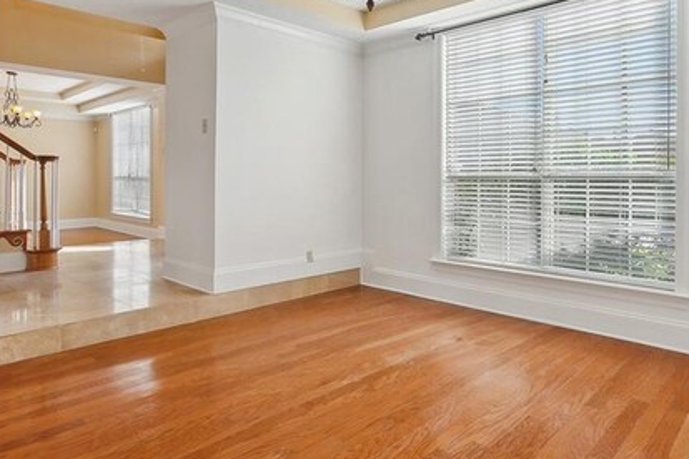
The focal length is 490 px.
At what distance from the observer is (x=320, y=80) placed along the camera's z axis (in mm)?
5044

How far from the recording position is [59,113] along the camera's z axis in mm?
10465

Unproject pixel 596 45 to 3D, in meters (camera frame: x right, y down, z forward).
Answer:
(1.96, -1.43, 3.67)

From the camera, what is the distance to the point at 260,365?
10.7 feet

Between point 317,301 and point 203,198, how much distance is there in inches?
57.4

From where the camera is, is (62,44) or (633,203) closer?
(633,203)

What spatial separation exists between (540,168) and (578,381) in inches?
72.3

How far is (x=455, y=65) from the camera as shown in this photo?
15.2 feet

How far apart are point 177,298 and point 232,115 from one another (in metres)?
1.65

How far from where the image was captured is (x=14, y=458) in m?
2.23

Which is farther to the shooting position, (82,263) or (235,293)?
(82,263)

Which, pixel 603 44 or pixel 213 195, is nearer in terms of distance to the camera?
pixel 603 44

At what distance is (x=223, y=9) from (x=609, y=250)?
12.3 ft

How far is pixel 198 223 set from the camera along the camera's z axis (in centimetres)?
456

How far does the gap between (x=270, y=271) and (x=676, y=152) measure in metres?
3.48

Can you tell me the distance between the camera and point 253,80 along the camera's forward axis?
4.52 meters

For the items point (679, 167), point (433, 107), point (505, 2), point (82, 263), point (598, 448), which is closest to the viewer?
point (598, 448)

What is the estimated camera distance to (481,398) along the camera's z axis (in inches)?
109

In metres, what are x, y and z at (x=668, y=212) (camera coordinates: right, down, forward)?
(2.30, -0.13, 3.44)

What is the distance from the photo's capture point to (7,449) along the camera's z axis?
229 centimetres

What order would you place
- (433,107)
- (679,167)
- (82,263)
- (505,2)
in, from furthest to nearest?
1. (82,263)
2. (433,107)
3. (505,2)
4. (679,167)

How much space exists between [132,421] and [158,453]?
37cm

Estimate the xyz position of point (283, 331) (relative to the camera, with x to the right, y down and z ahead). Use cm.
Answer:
(-47, 78, 395)
